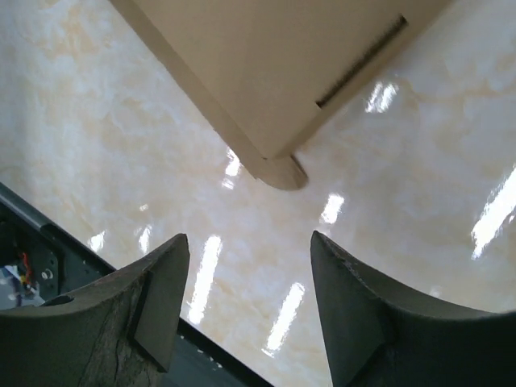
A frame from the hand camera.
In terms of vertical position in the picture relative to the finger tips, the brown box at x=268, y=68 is further up.
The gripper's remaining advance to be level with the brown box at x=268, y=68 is 72 mm.
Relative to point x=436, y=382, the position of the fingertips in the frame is higher.
